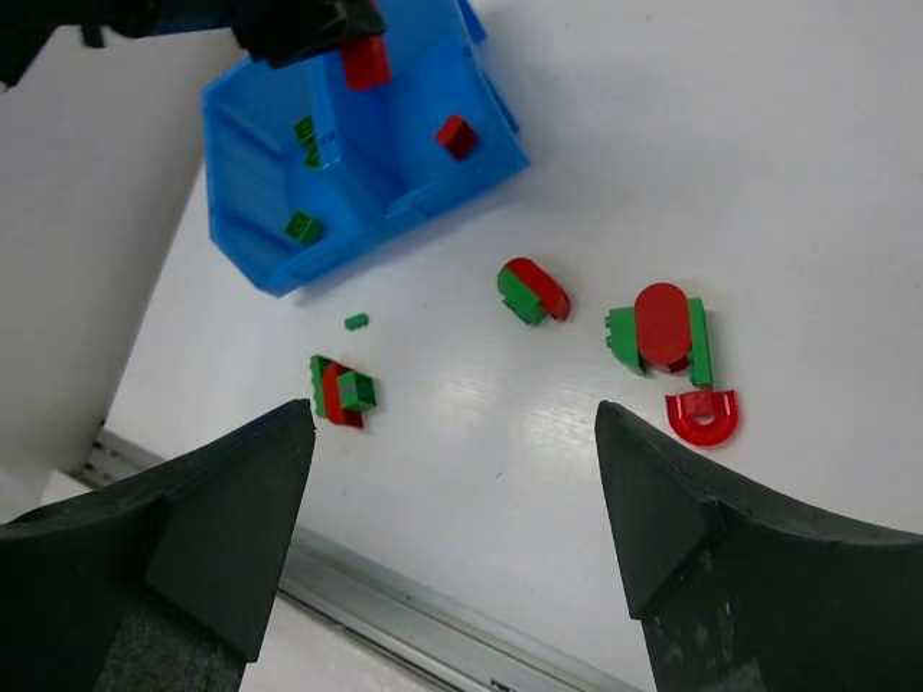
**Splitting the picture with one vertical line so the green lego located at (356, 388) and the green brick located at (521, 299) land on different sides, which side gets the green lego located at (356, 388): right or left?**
left

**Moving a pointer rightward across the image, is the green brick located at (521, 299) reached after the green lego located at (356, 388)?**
yes

